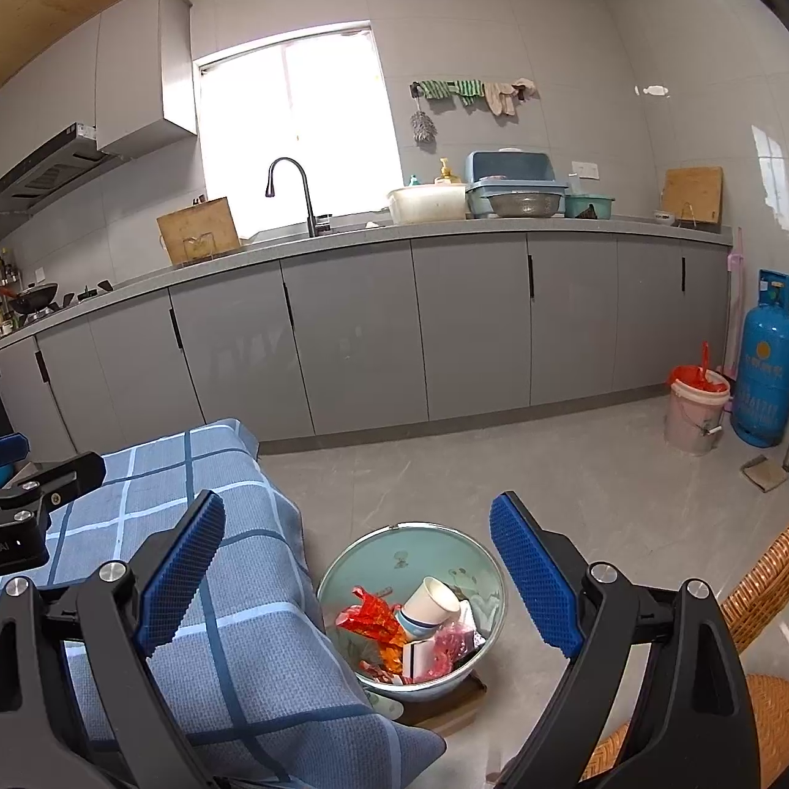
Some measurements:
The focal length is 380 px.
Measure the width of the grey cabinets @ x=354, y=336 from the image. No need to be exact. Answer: Approx. 42cm.
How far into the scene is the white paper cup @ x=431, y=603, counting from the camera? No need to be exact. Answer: Approx. 44cm.
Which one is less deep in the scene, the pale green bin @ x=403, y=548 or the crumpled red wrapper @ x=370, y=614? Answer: The crumpled red wrapper.
